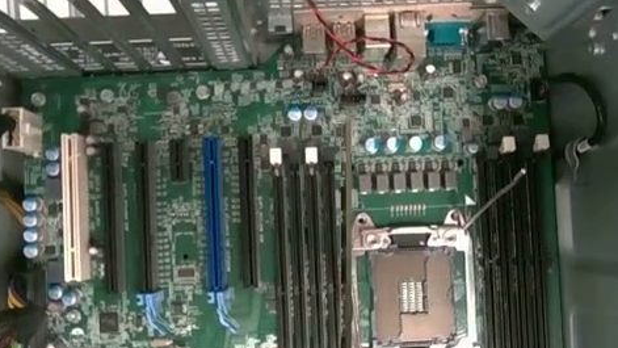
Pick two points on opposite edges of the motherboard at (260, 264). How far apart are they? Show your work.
Physical span ≈ 31.0 cm
Opposite edges: (46, 284), (555, 238)
Span in pixels = √((555 − 46)² + (284 − 238)²) = 511 px
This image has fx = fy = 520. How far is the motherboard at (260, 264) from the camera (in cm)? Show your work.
Depth = focal length × physical span ÷ span in pixels = 520 × 31.0 ÷ 511 = 31.5 cm
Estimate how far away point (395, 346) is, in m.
0.310
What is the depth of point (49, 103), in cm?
31.5
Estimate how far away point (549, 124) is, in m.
0.320
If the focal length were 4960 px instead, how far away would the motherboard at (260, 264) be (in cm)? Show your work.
Depth = focal length × physical span ÷ span in pixels = 4960 × 31.0 ÷ 511 = 300.9 cm
